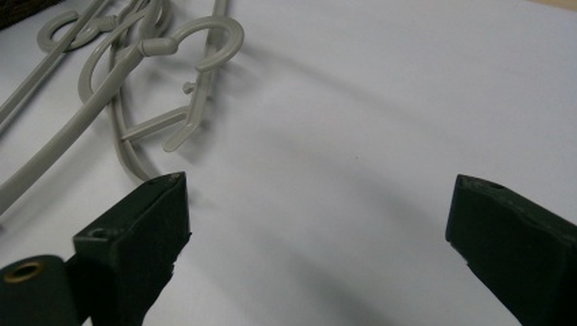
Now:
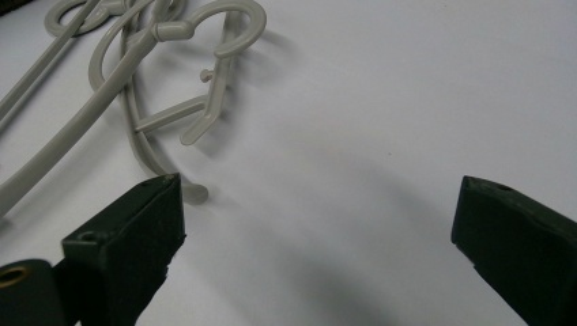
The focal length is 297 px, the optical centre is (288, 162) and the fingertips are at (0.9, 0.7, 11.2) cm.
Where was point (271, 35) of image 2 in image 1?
[250, 49]
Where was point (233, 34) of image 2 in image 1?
[214, 48]
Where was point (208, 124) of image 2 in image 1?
[189, 132]
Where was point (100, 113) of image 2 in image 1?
[89, 123]
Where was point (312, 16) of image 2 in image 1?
[289, 31]
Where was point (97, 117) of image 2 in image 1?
[86, 126]
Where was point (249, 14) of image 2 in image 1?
[228, 30]
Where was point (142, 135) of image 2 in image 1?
[128, 143]
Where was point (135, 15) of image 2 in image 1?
[124, 32]
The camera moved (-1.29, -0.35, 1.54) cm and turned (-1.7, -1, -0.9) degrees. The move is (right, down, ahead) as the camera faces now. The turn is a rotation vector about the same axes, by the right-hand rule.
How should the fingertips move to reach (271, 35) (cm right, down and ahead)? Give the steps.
In image 1: (250, 49)
Lens distortion: small
Corrected for the turn = (250, 49) rotated by (1.7, 1, 0.9) degrees = (257, 38)
Parallax in x = 257 - 271 = -14 px
Pixels from centre = 257 - 288 = -31 px
Depth = (focal length * move right - pixels from centre * move ahead) / parallax = (297 * (-1.29) - (-31) * 1.54) / (-14) = (-383.13 - (-47.74)) / (-14) = -335.39 / (-14) = 24.0 cm
Right of the camera = (x - centre x) * depth / focal length = (271 - 288) * 24.0 / 297 = -1.4 cm
Down from the camera = (y - centre y) * depth / focal length = (35 - 162) * 24.0 / 297 = -10.3 cm
From the fingertips = (right, down, depth) - fingertips = (-1.4, -10.3, 24.0) - (0.9, 0.7, 11.2) = (-2.3, -11.0, 12.8) cm
Between the fingers? no
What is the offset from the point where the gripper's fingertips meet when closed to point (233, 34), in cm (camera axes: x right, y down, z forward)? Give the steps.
In image 1: (214, 48)
Lens distortion: small
Corrected for the turn = (214, 48) rotated by (1.7, 1, 0.9) degrees = (221, 37)
Parallax in x = 221 - 233 = -12 px
Pixels from centre = 221 - 288 = -67 px
Depth = (focal length * move right - pixels from centre * move ahead) / parallax = (297 * (-1.29) - (-67) * 1.54) / (-12) = (-383.13 - (-103.18)) / (-12) = -279.95 / (-12) = 23.3 cm
Right of the camera = (x - centre x) * depth / focal length = (233 - 288) * 23.3 / 297 = -4.3 cm
Down from the camera = (y - centre y) * depth / focal length = (34 - 162) * 23.3 / 297 = -10.0 cm
From the fingertips = (right, down, depth) - fingertips = (-4.3, -10.0, 23.3) - (0.9, 0.7, 11.2) = (-5.2, -10.7, 12.1) cm
Between the fingers? no
